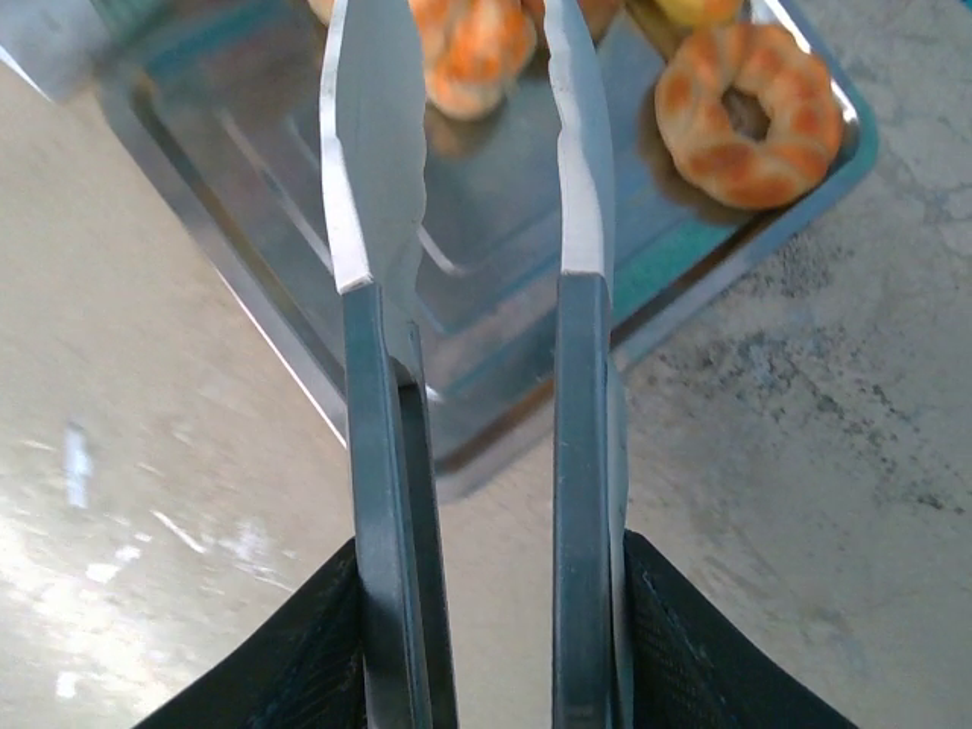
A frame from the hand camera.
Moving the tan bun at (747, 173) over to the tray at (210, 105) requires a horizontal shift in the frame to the left.
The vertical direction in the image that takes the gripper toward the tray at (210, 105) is up.
